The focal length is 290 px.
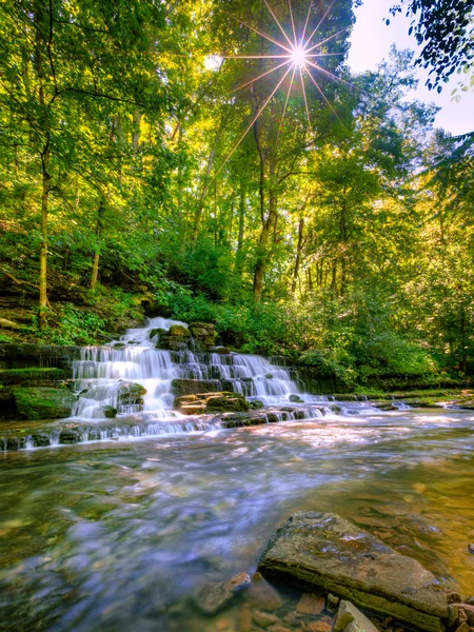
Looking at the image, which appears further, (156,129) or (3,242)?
(3,242)

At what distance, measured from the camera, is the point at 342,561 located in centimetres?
170

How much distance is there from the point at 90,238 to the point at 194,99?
1549 cm

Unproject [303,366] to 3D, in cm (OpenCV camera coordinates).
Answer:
(303, 227, 1309)

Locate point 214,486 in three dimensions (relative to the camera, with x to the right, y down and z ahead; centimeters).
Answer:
(-28, 213, 361)

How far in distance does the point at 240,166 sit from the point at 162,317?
10.1 meters

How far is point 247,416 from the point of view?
754 cm

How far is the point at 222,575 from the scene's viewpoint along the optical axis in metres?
1.97

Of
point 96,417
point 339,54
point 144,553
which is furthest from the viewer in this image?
point 339,54

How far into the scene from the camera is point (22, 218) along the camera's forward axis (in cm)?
1052

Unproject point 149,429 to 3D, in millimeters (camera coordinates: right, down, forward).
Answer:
(-1920, 2472, 6301)

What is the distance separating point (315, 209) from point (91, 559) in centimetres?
2250

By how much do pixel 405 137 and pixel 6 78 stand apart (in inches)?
841

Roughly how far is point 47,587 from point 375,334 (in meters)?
14.7

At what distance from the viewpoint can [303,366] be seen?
1309 cm

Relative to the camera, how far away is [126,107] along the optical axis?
5.22 m

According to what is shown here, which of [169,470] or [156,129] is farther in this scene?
[156,129]

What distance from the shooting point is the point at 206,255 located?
18.1 meters

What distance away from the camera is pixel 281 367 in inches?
507

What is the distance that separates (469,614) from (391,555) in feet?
1.38

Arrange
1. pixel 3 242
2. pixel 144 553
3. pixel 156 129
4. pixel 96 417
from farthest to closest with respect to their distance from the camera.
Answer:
pixel 3 242
pixel 96 417
pixel 156 129
pixel 144 553

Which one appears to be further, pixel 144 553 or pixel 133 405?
pixel 133 405

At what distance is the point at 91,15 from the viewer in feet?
14.5
